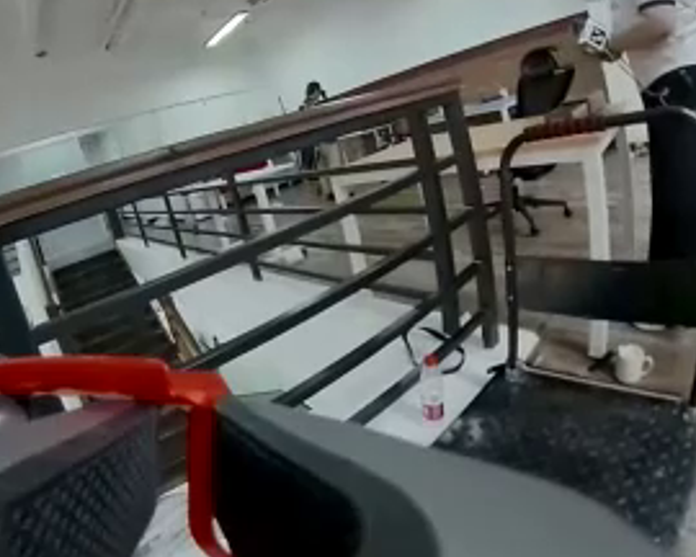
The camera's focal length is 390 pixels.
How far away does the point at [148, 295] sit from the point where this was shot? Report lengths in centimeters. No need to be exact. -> roughly 62 cm
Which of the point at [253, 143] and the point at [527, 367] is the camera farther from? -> the point at [527, 367]
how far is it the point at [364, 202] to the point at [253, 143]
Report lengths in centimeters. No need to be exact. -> roughly 34 cm
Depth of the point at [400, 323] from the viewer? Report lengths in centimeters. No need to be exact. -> roughly 112 cm
